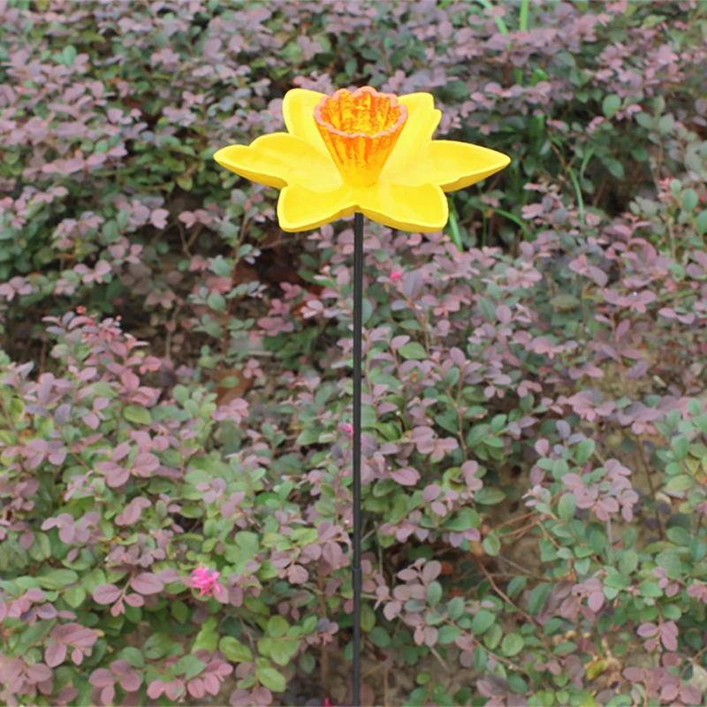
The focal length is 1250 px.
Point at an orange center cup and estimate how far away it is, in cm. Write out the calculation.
Position in the image: (360, 132)
Edges: (359, 186), (361, 88)
Size in pixels = sqrt((361 - 359)^2 + (186 - 88)^2) = 98 px
Physical size: about 6.5 cm
Distance from the camera = focal length * physical size / size in pixels = 1250 * 6.5 / 98 = 82.9 cm
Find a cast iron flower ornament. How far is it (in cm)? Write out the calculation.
Position in the image: (360, 160)
Edges: (214, 155), (505, 165)
Size in pixels = sqrt((505 - 214)^2 + (165 - 155)^2) = 291 px
Physical size: about 19.9 cm
Distance from the camera = focal length * physical size / size in pixels = 1250 * 19.9 / 291 = 85.5 cm
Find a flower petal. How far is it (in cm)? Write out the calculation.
Position in the image: (448, 165)
Edges: (381, 175), (510, 158)
Size in pixels = sqrt((510 - 381)^2 + (175 - 158)^2) = 130 px
Physical size: about 9.1 cm
Distance from the camera = focal length * physical size / size in pixels = 1250 * 9.1 / 130 = 87.5 cm
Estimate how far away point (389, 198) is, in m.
0.848
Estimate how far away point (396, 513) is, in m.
1.109
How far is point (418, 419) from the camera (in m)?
1.126
